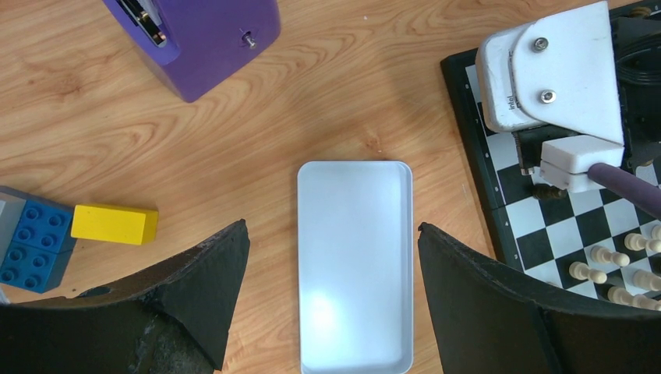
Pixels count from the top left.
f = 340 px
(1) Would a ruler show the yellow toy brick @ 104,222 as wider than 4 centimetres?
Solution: no
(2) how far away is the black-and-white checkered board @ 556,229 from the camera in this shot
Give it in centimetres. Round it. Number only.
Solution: 31
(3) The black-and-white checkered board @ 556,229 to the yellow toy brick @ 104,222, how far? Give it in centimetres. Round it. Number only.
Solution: 38
